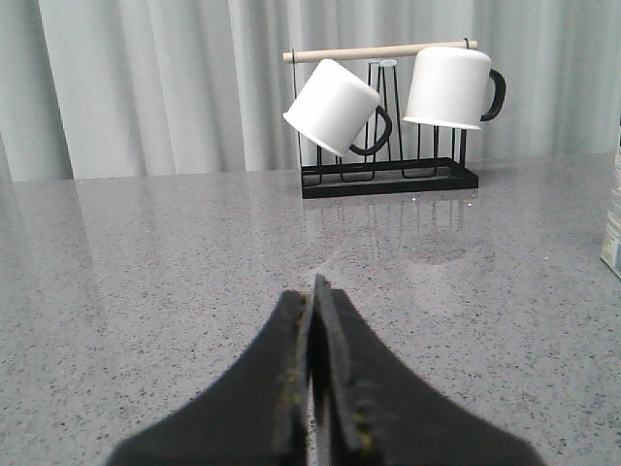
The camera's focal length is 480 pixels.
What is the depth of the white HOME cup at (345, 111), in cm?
53.1
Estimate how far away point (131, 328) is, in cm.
32.8
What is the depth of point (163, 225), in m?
0.53
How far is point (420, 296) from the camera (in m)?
0.35
